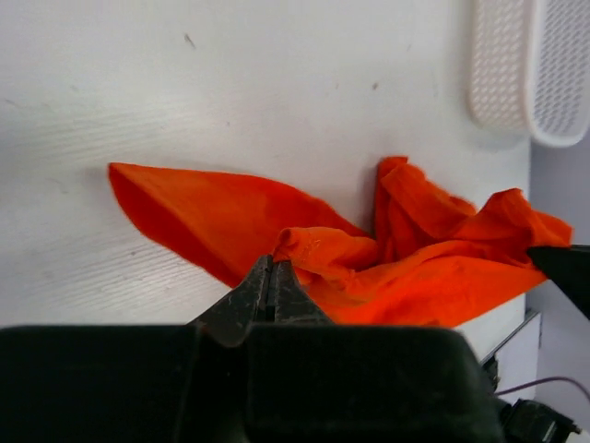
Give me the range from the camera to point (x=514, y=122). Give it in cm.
45.0
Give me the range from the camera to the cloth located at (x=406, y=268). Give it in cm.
29.3
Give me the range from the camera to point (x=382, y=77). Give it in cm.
38.9
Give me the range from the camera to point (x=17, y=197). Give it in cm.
22.2
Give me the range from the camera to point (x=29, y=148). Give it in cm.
22.2
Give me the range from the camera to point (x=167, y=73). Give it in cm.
26.2
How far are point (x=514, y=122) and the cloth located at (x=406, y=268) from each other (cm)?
29.6
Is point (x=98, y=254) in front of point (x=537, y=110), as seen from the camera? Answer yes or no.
yes
